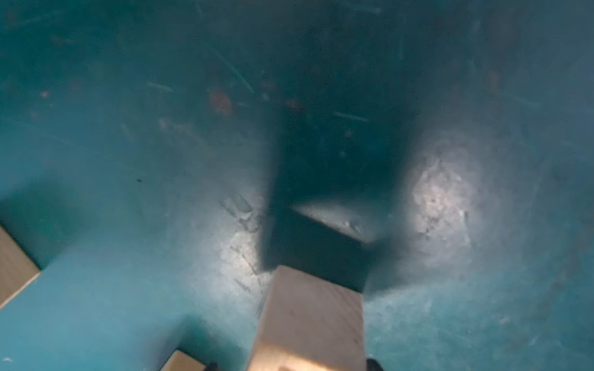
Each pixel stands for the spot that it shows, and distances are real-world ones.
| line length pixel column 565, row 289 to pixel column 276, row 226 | 8.8 cm |
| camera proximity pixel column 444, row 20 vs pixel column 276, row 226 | pixel column 444, row 20 |
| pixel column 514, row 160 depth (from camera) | 8.6 cm |
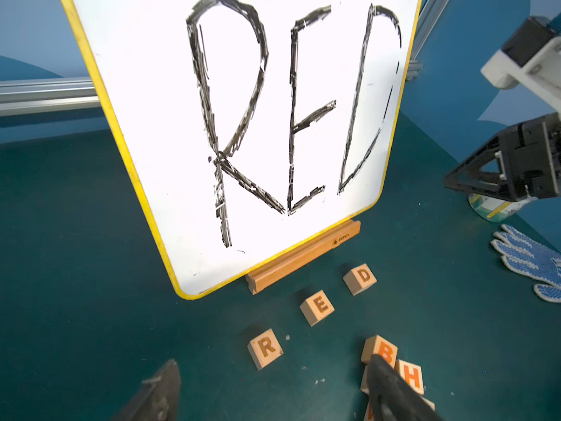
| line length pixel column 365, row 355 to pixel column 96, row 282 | 34.8 cm |
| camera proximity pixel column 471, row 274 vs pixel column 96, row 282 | pixel column 96, row 282 |
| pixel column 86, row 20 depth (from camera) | 13.6 cm |
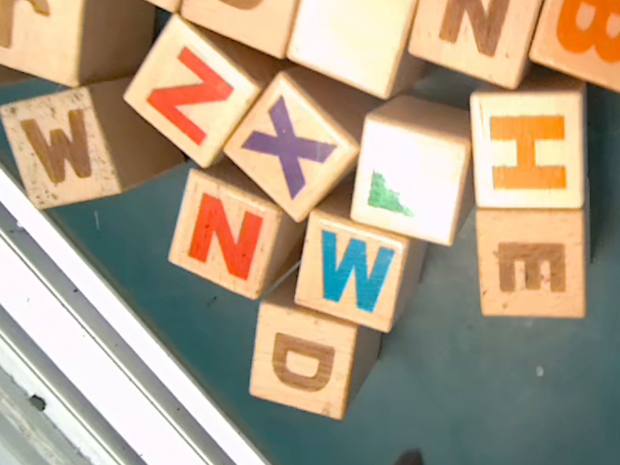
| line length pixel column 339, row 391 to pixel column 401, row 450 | 5.2 cm |
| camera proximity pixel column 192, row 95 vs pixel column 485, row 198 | pixel column 485, row 198 |
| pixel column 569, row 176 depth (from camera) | 15.3 cm |
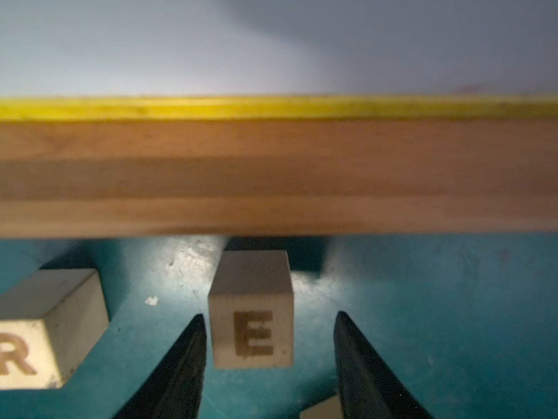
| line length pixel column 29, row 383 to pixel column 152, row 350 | 4.6 cm |
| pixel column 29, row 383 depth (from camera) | 8.5 cm |
